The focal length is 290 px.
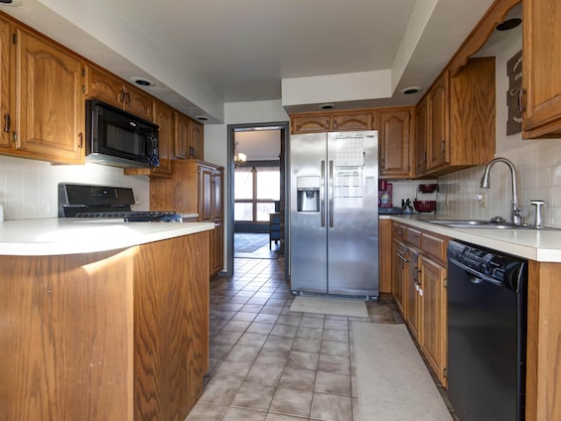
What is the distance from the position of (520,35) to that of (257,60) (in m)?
2.09

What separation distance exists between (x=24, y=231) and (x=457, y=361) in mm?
1954

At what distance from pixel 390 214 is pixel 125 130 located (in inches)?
112

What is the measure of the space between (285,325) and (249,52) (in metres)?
2.55

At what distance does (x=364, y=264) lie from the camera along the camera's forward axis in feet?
10.4

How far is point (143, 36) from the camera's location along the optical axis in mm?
2463

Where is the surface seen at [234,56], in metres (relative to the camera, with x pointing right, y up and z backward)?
(-0.45, 1.52, -2.86)

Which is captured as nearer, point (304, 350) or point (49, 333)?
point (49, 333)

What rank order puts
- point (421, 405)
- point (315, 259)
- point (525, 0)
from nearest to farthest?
point (525, 0)
point (421, 405)
point (315, 259)

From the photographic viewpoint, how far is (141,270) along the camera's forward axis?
3.63 ft

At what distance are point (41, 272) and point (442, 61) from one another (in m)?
2.85

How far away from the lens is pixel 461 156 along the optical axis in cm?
231

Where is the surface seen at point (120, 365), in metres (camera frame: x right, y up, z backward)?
(-0.58, -0.56, -1.05)

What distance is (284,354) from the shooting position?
2.02 meters

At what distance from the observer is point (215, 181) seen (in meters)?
3.96

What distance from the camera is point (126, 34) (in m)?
2.26

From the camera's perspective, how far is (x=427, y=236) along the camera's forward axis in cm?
187

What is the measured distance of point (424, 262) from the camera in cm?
190

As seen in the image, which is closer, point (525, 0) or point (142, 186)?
point (525, 0)

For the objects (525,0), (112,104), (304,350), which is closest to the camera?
(525,0)

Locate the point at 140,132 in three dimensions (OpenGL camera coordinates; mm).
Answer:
(-1326, 739, -2757)

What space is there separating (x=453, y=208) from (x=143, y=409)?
297 cm

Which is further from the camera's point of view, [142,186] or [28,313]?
[142,186]
